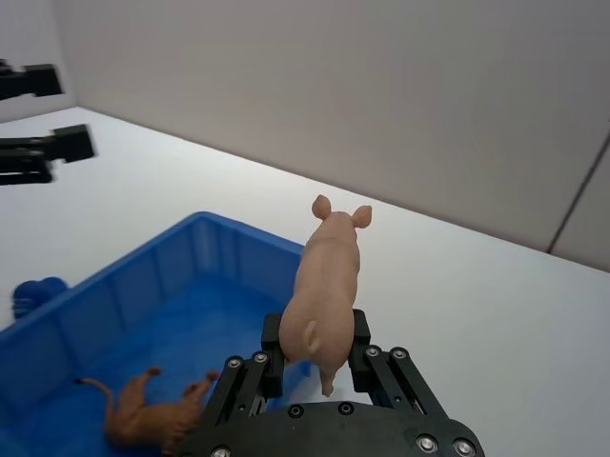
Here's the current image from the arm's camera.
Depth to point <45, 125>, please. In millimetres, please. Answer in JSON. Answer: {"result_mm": 744}
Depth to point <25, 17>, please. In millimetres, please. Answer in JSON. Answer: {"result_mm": 696}
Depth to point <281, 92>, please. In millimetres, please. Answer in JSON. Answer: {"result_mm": 584}
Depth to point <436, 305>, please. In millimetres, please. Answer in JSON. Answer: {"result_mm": 398}
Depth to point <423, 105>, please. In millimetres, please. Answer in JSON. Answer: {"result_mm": 493}
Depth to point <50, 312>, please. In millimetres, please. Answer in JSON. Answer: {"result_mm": 259}
